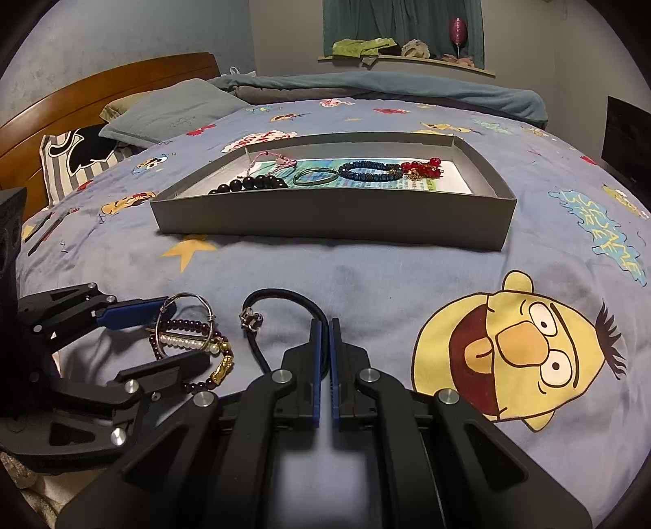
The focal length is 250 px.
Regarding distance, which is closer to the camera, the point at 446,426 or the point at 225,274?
the point at 446,426

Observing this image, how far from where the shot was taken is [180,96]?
32.51 inches

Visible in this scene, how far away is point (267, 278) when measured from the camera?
0.484 ft

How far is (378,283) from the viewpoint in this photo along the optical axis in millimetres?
128

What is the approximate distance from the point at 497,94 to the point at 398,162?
1093mm

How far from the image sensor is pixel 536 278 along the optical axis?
0.105 metres

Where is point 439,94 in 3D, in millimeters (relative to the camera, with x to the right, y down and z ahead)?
(535, -785, 850)

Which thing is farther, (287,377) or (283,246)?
(283,246)

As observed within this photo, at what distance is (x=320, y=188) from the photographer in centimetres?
13.8

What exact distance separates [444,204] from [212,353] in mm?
154

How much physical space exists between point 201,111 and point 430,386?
1172 millimetres

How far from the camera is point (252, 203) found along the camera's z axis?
0.517ft

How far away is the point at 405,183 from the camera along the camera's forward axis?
0.723 ft

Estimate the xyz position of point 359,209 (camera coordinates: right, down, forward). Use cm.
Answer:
(2.1, -3.3, 14.0)

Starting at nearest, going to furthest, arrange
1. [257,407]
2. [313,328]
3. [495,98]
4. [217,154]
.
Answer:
[257,407]
[313,328]
[217,154]
[495,98]

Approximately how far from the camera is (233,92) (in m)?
1.096

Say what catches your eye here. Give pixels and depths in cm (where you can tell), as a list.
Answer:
- black cord bracelet (285, 297)
- window ledge (407, 59)
- blue cartoon-print sheet (407, 277): 12.6 cm
- silver bangle (185, 299)
- wooden headboard (81, 98)
- grey shallow box (334, 216): 14.8 cm

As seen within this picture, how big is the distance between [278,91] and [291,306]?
131.6cm
